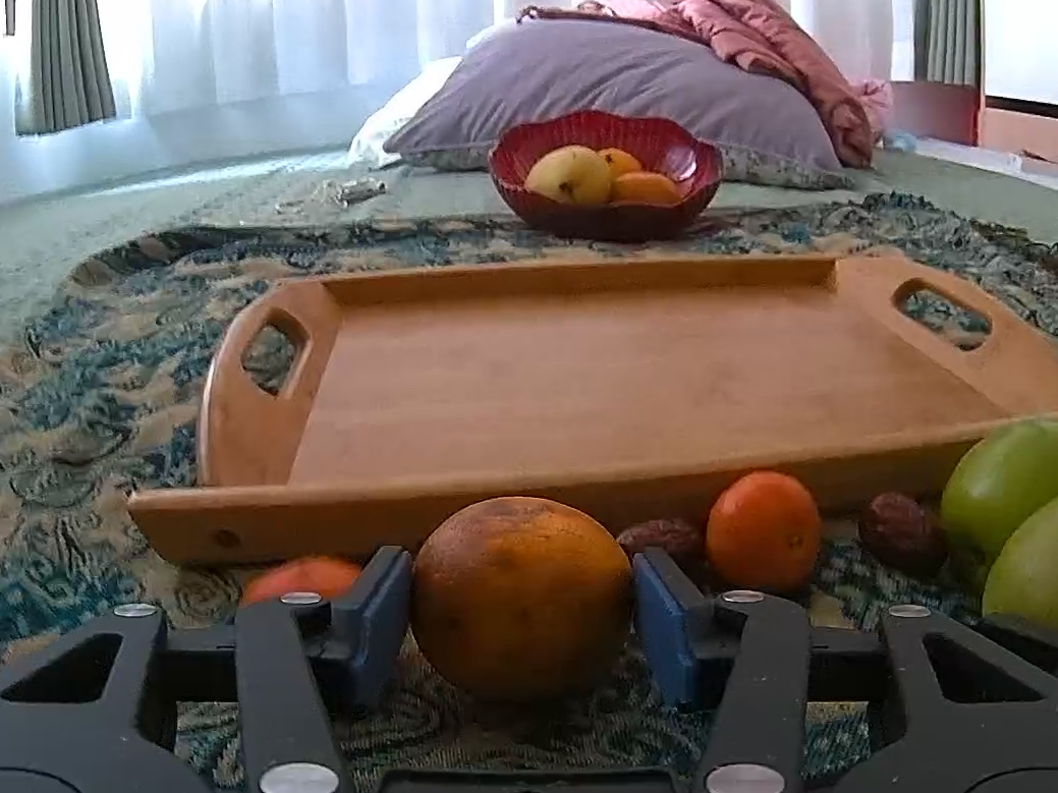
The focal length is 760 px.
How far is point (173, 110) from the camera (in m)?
1.646
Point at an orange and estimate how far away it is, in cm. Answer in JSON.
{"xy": [765, 525], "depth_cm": 20.0}
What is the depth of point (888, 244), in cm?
60.1
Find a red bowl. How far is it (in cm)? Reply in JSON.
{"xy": [663, 148], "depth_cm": 73.6}
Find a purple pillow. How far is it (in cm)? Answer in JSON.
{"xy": [533, 70], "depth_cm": 109.7}
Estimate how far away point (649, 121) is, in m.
0.756
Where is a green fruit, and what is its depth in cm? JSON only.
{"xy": [1019, 465], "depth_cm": 18.2}
